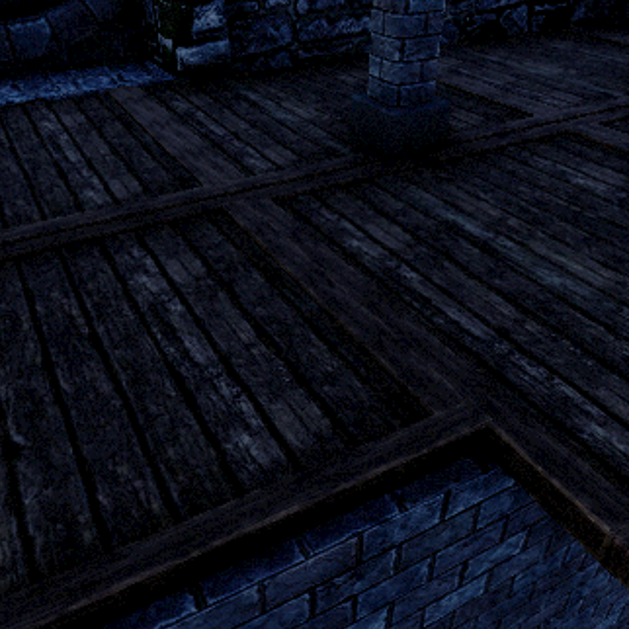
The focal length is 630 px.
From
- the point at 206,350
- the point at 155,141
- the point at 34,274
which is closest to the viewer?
the point at 206,350

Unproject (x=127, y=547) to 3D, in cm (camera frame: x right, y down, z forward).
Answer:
(-58, 71, 192)

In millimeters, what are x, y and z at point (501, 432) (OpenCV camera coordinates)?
(673, 422, 2370)

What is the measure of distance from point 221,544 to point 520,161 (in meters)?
3.72

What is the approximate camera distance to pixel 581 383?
2651 millimetres

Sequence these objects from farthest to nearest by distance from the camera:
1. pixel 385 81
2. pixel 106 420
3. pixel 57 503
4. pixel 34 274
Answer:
pixel 385 81 > pixel 34 274 > pixel 106 420 > pixel 57 503

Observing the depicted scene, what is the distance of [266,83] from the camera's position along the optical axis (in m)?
6.24

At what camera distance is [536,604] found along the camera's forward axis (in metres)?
3.50

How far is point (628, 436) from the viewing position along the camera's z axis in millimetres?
2421

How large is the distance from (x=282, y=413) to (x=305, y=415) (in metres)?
0.09

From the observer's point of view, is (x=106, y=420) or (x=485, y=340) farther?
(x=485, y=340)

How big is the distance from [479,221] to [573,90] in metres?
3.11

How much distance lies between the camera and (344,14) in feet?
22.3

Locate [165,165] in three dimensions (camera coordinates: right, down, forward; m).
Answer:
(-1.10, -1.10, 4.44)

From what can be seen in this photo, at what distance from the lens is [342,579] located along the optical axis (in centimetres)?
229

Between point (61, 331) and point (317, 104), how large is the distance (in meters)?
3.65

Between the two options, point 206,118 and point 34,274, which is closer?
point 34,274

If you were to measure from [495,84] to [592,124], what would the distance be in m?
1.33

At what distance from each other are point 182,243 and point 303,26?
4169mm

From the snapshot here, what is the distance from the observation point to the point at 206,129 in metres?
5.05

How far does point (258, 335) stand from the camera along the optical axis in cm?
286

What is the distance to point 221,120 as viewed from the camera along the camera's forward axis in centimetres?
526

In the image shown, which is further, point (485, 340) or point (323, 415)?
point (485, 340)
